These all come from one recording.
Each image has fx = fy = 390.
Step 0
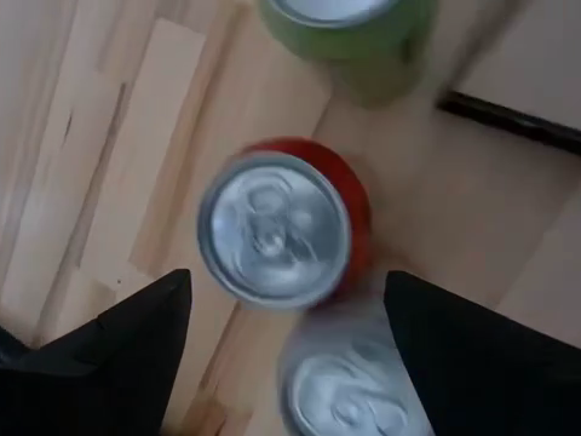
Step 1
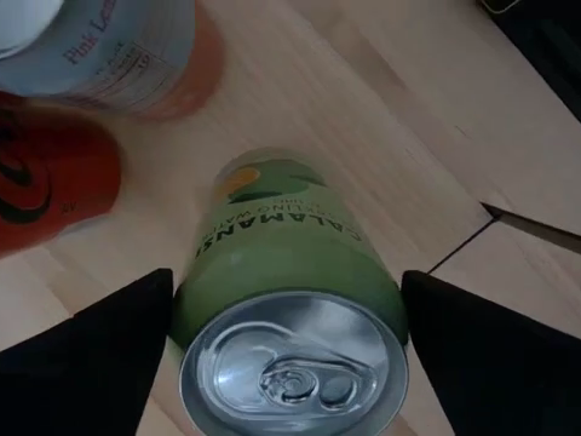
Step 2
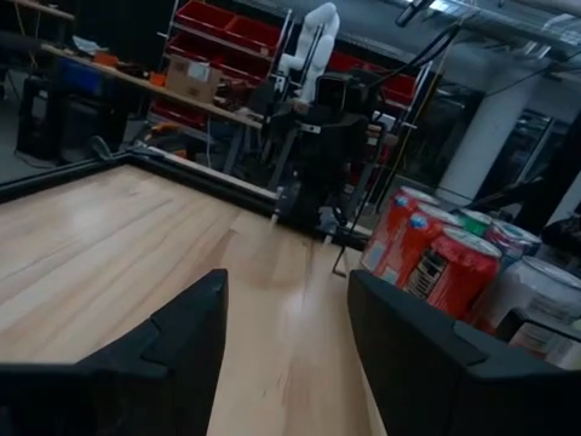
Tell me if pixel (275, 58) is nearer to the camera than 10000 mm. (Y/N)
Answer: Y.
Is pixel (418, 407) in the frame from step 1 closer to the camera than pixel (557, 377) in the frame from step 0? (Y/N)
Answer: N.
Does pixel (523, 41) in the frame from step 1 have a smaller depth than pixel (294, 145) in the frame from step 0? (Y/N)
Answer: N.
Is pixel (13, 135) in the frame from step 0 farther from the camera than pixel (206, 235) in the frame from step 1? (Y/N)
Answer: Y.
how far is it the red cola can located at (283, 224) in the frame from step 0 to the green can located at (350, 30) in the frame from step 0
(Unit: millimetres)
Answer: 67 mm.
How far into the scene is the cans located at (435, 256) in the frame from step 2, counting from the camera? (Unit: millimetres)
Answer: 368 mm.
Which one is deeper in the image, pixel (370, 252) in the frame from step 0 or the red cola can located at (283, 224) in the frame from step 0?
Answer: Pixel (370, 252) in the frame from step 0.
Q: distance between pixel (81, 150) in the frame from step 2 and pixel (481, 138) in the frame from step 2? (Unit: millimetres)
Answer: 4527 mm.
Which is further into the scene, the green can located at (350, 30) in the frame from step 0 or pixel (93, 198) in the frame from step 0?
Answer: Pixel (93, 198) in the frame from step 0.
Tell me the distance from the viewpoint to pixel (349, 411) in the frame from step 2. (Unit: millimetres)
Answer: 359 mm.
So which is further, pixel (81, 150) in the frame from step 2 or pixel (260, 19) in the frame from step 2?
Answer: Pixel (260, 19) in the frame from step 2.
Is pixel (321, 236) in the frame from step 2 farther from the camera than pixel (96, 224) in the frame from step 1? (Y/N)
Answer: Y.
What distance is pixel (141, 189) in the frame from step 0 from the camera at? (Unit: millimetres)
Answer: 290 mm.
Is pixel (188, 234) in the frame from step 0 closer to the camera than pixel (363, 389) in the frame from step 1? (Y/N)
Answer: N.
